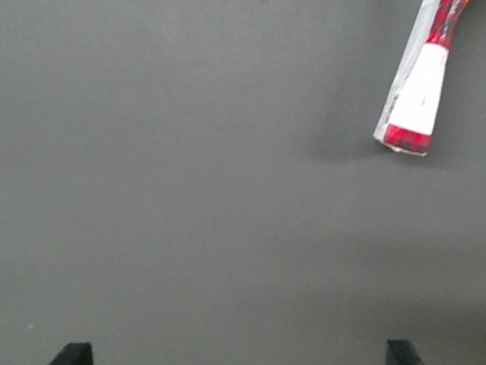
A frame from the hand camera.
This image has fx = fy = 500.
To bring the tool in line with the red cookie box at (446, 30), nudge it right.
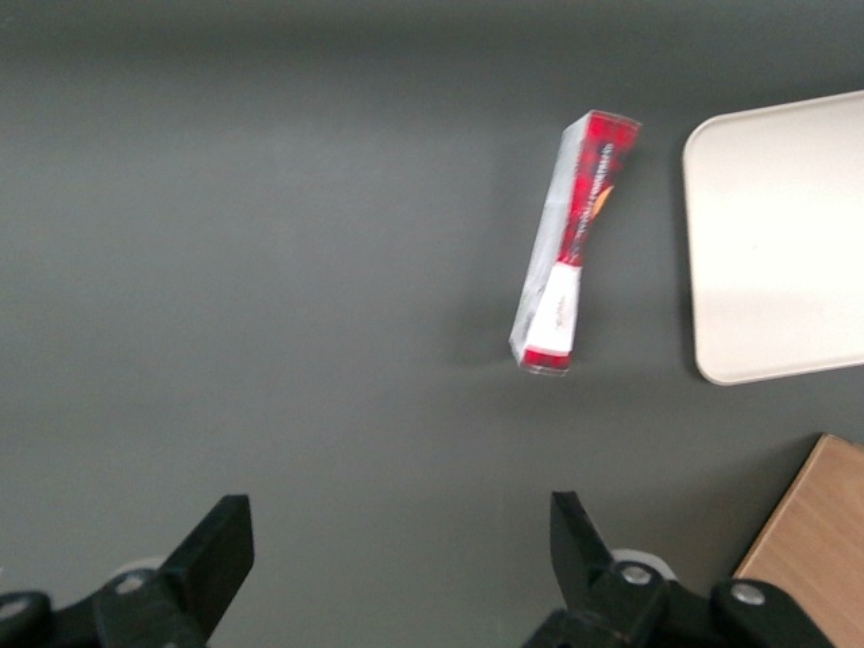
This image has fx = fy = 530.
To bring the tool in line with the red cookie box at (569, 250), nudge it right.
